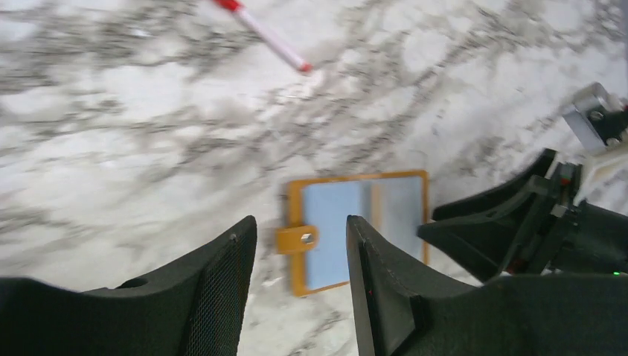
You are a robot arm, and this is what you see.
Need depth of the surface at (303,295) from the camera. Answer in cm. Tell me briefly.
About 29.3 centimeters from the camera.

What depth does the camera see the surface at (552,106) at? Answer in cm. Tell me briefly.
It's 42.4 centimeters away.

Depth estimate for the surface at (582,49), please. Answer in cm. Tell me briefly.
About 44.2 centimeters.

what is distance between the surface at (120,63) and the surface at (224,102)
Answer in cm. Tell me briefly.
Just about 7.6 centimeters.

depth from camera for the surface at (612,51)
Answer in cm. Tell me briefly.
The camera is 46.9 centimeters from the surface at (612,51).

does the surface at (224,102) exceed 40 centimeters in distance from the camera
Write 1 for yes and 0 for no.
0

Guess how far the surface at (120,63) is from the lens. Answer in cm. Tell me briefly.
Around 23.2 centimeters.

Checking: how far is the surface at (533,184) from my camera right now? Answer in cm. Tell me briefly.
About 22.5 centimeters from the camera.

